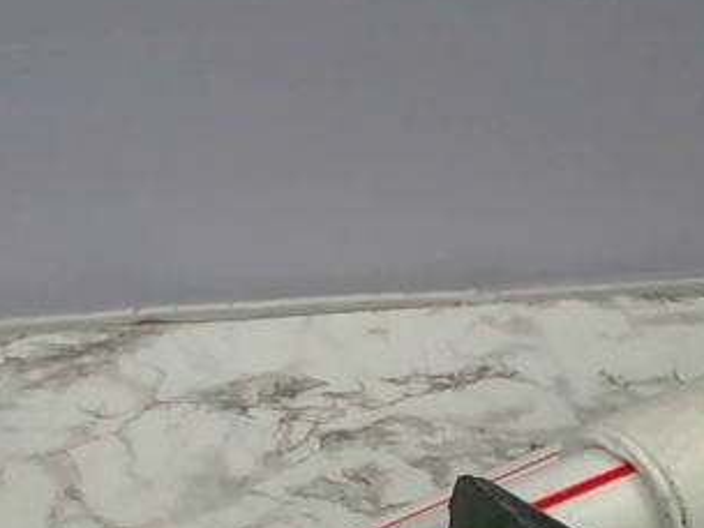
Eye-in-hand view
- Distance from point (107, 220) to point (578, 151)? (Unit: cm)
- 33.8 centimeters.
- Could you check if point (291, 220) is closer to the camera than 100 centimeters? Return a boolean.
- True
- the depth at point (578, 151)? (Unit: cm)
- 67.5 centimeters.
